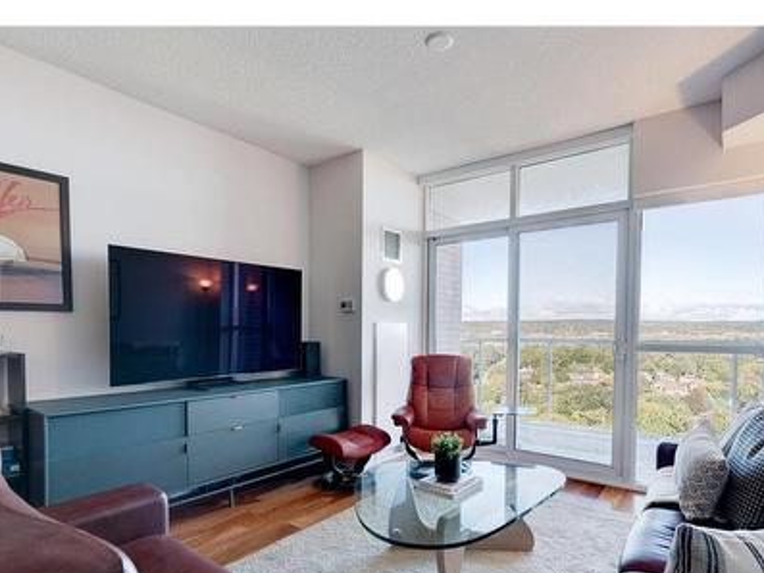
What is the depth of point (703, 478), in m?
1.58
